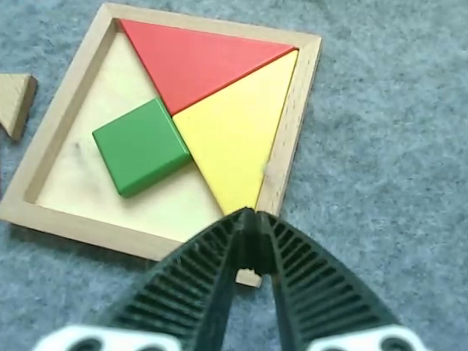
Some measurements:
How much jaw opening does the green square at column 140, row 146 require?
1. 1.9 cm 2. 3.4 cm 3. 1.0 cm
2
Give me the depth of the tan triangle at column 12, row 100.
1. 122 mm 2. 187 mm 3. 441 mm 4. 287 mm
2
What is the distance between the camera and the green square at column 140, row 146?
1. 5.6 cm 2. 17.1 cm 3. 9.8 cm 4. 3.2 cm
2
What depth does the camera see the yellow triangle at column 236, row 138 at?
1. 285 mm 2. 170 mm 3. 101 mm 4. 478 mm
2
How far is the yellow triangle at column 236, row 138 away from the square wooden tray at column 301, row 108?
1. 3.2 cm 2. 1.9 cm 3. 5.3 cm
1
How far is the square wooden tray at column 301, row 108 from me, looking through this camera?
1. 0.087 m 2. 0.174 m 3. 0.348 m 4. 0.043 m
2
